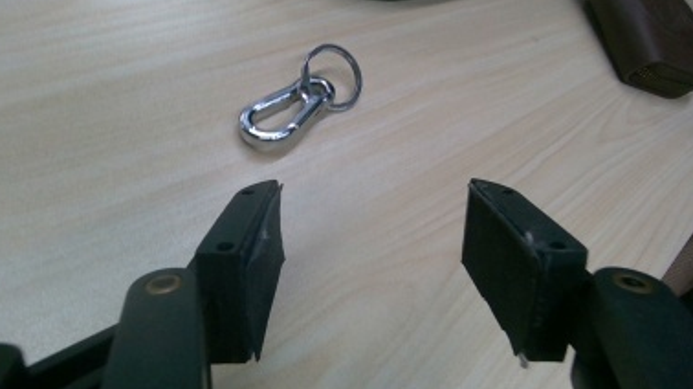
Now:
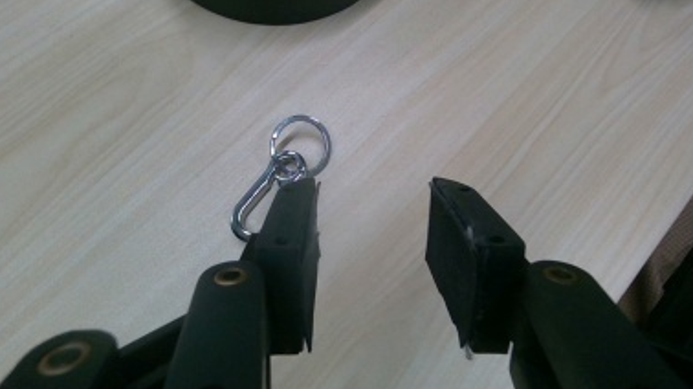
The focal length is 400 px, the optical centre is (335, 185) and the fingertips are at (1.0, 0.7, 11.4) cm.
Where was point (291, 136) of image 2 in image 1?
[323, 70]
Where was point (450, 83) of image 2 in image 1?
[473, 87]
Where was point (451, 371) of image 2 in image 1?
[457, 358]
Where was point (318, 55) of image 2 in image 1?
[360, 23]
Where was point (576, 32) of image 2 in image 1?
[578, 90]
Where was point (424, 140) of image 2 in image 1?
[447, 121]
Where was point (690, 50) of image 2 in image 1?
[665, 136]
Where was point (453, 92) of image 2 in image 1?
[476, 95]
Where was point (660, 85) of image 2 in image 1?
[646, 153]
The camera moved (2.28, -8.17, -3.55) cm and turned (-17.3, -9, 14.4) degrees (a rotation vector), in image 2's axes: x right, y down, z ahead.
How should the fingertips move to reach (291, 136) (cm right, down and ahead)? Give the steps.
Same point in image 1: (323, 70)
Lens distortion: small
With the camera's turn undone = (323, 70) rotated by (17.3, 9, -14.4) degrees = (339, -78)
Parallax in y = -78 - 136 = -214 px
Pixels from centre = -78 - 185 = -263 px
Depth = (focal length × move down - pixels from centre × move ahead) / parallax = (400 × (-8.17) - (-263) × (-3.55)) / (-214) = (-3268 - 933.65) / (-214) = -4201.65 / (-214) = 19.6 cm
Right of the camera = (x - centre x) × depth / focal length = (291 - 335) × 19.6 / 400 = -2.2 cm
Down from the camera = (y - centre y) × depth / focal length = (136 - 185) × 19.6 / 400 = -2.4 cm
From the fingertips = (right, down, depth) - fingertips = (-2.2, -2.4, 19.6) - (1.0, 0.7, 11.4) = (-3.2, -3.1, 8.2) cm
Between the fingers? no
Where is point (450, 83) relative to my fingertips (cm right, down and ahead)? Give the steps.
Same point in image 1: (473, 87)
Lens distortion: small
With the camera's turn undone = (473, 87) rotated by (17.3, 9, -14.4) degrees = (522, -119)
Parallax in y = -119 - 83 = -202 px
Pixels from centre = -119 - 185 = -304 px
Depth = (focal length × move down - pixels from centre × move ahead) / parallax = (400 × (-8.17) - (-304) × (-3.55)) / (-202) = (-3268 - 1079.2) / (-202) = -4347.2 / (-202) = 21.5 cm
Right of the camera = (x - centre x) × depth / focal length = (450 - 335) × 21.5 / 400 = 6.2 cm
Down from the camera = (y - centre y) × depth / focal length = (83 - 185) × 21.5 / 400 = -5.5 cm
From the fingertips = (right, down, depth) - fingertips = (6.2, -5.5, 21.5) - (1.0, 0.7, 11.4) = (5.2, -6.2, 10.1) cm
Between the fingers? no
